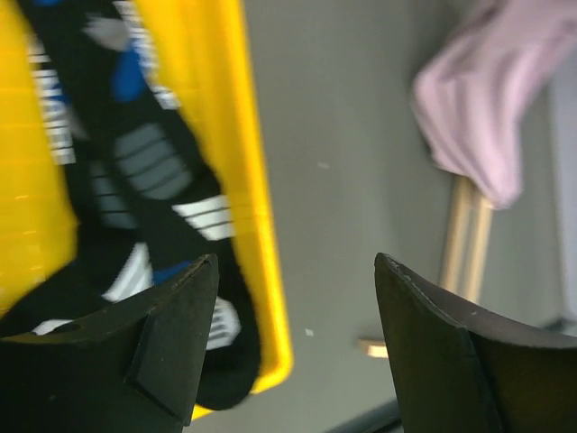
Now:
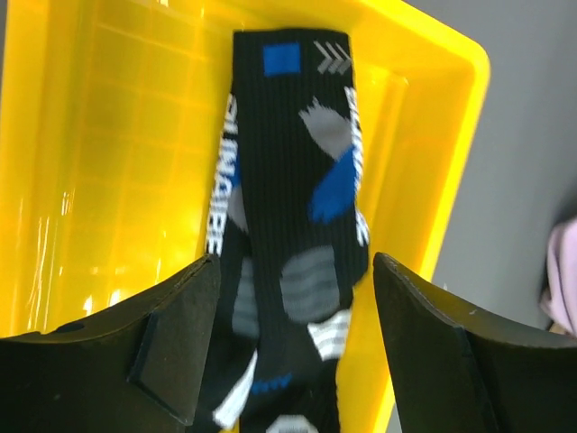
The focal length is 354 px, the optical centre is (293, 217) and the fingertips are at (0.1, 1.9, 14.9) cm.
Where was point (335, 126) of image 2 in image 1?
[112, 29]
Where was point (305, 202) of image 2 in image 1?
[109, 91]
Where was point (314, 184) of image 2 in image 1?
[109, 75]
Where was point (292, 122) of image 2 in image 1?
[79, 38]
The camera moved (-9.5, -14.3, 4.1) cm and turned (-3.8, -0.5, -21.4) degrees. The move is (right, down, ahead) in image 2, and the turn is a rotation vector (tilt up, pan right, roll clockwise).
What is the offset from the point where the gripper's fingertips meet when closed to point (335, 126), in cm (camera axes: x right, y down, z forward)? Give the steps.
In image 1: (112, 29)
Lens distortion: small
Corrected for the turn = (112, 29) rotated by (3.8, 0.5, 21.4) degrees = (197, -57)
Parallax in y = -57 − 126 = -183 px
Pixels from centre = -57 − 217 = -274 px
Depth = (focal length × move down − pixels from centre × move ahead) ÷ parallax = (354 × (-14.3) − (-274) × 4.1) ÷ (-183) = (-5062.2 − (-1123.4)) ÷ (-183) = -3938.8 ÷ (-183) = 21.5 cm
Right of the camera = (x − centre x) × depth ÷ focal length = (335 − 293) × 21.5 ÷ 354 = 2.6 cm
Down from the camera = (y − centre y) × depth ÷ focal length = (126 − 217) × 21.5 ÷ 354 = -5.5 cm
From the fingertips = (right, down, depth) − fingertips = (2.6, -5.5, 21.5) − (0.1, 1.9, 14.9) = (2.5, -7.4, 6.6) cm
Would closing now pinch that exact spot? no
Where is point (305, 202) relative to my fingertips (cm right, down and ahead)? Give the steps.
In image 1: (109, 91)
Lens distortion: small
Corrected for the turn = (109, 91) rotated by (3.8, 0.5, 21.4) degrees = (172, 5)
Parallax in y = 5 − 202 = -197 px
Pixels from centre = 5 − 217 = -212 px
Depth = (focal length × move down − pixels from centre × move ahead) ÷ parallax = (354 × (-14.3) − (-212) × 4.1) ÷ (-197) = (-5062.2 − (-869.2)) ÷ (-197) = -4193 ÷ (-197) = 21.3 cm
Right of the camera = (x − centre x) × depth ÷ focal length = (305 − 293) × 21.3 ÷ 354 = 0.7 cm
Down from the camera = (y − centre y) × depth ÷ focal length = (202 − 217) × 21.3 ÷ 354 = -0.9 cm
From the fingertips = (right, down, depth) − fingertips = (0.7, -0.9, 21.3) − (0.1, 1.9, 14.9) = (0.6, -2.8, 6.4) cm
Would closing now pinch that exact spot? no
